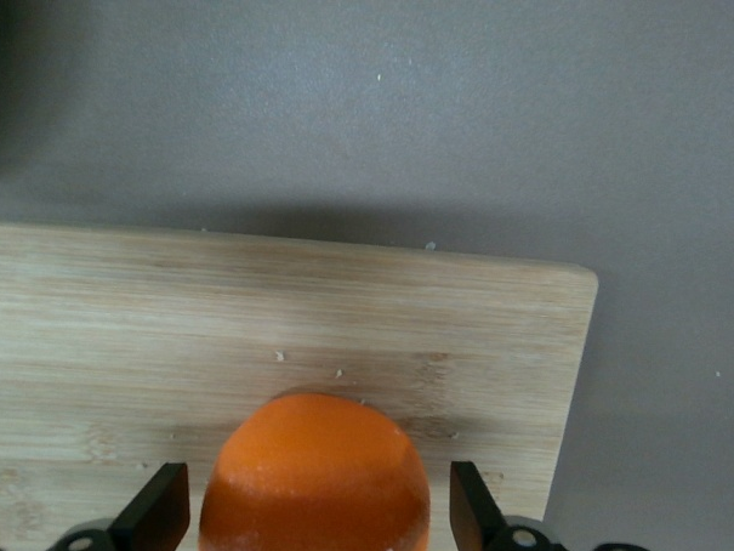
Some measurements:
The distance between the lens and the small round bright orange-red mandarin is thirteen centimetres.
The side of the gripper that the wooden cutting board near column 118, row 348 is on is the left.
On the wrist cam picture, the wooden cutting board is away from where the fingers aim, vertically, by four centimetres up.
